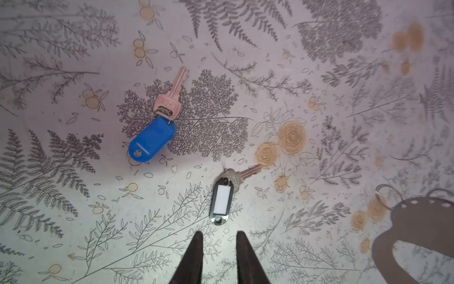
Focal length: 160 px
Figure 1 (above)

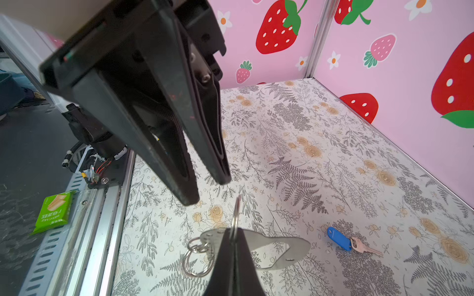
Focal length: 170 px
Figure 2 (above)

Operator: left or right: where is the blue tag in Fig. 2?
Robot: Right.
